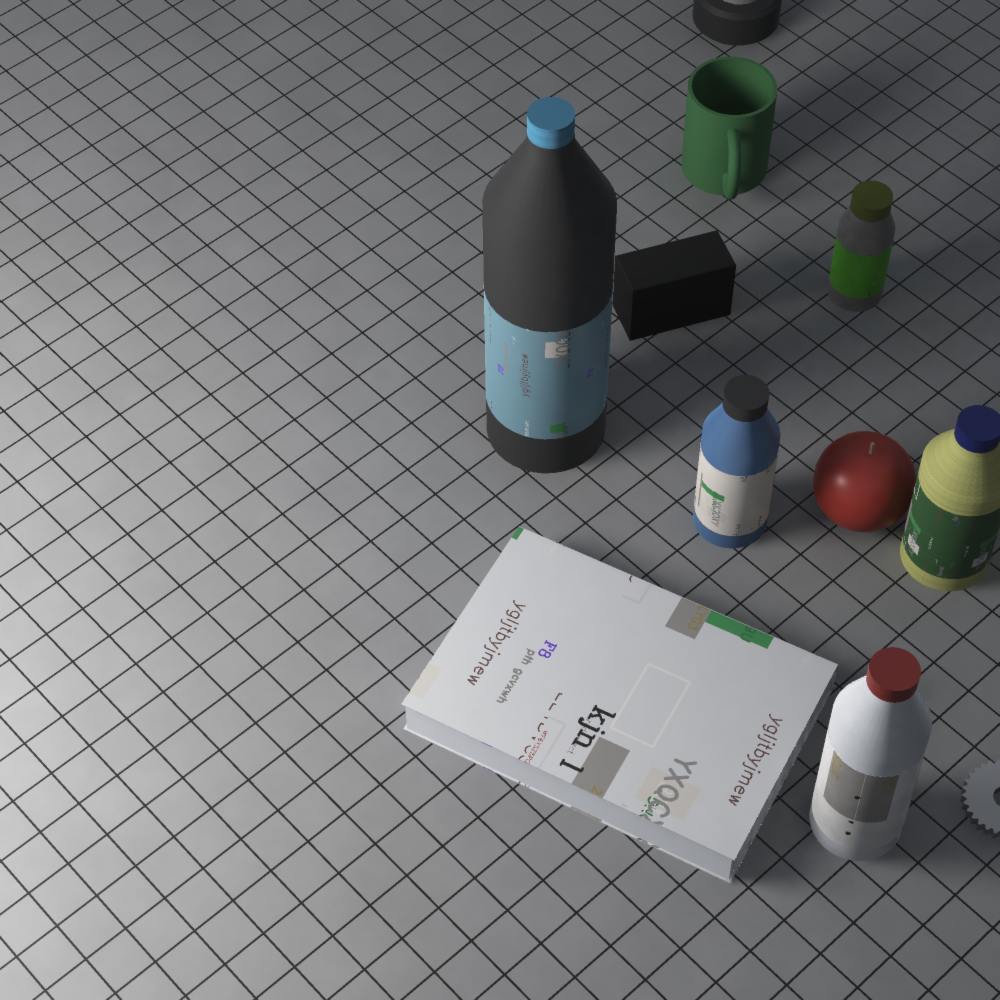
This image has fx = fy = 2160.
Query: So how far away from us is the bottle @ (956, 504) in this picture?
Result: 4.7 ft.
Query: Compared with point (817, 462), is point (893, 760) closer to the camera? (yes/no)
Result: Yes.
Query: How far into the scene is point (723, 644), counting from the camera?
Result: 4.7 ft.
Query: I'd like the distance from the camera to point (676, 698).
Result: 4.6 ft.
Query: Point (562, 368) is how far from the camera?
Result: 4.8 ft.
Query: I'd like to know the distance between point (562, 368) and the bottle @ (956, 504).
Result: 0.9 ft.
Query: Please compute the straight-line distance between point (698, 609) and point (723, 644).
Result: 0.1 ft.
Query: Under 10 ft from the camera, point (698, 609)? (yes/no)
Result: Yes.
